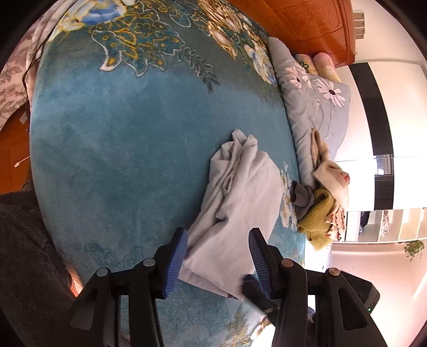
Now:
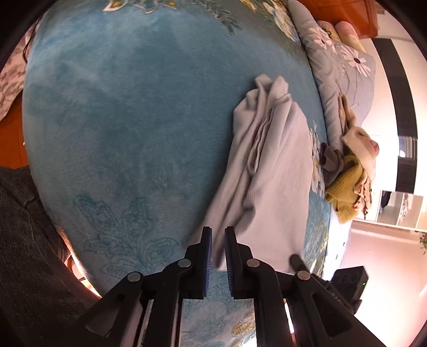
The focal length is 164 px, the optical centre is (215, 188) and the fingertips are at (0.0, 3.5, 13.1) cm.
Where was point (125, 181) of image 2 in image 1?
[126, 235]
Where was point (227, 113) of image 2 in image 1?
[202, 174]
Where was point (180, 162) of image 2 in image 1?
[166, 219]
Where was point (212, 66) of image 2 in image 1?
[192, 131]
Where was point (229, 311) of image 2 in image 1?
[211, 334]
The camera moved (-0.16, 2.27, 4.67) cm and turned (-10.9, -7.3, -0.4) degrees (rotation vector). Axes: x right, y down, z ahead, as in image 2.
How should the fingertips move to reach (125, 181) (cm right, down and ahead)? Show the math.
In image 1: (126, 235)
Lens distortion: too large to triangulate
Estimated depth ≈ 11.2 cm
Right of the camera ≈ -6.9 cm
Down from the camera ≈ -0.5 cm
Offset = (right, down, depth) − fingertips = (-6.9, -0.5, 11.2) − (0.0, 3.5, 13.1) = (-6.9, -4.0, -1.9) cm
If I closed now, would that point be between the fingertips? no
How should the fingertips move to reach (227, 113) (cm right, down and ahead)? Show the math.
In image 1: (202, 174)
Lens distortion: too large to triangulate
Estimated depth ≈ 16.6 cm
Right of the camera ≈ 1.3 cm
Down from the camera ≈ -8.2 cm
Offset = (right, down, depth) − fingertips = (1.3, -8.2, 16.6) − (0.0, 3.5, 13.1) = (1.3, -11.7, 3.5) cm
If I closed now, would that point be between the fingertips? no
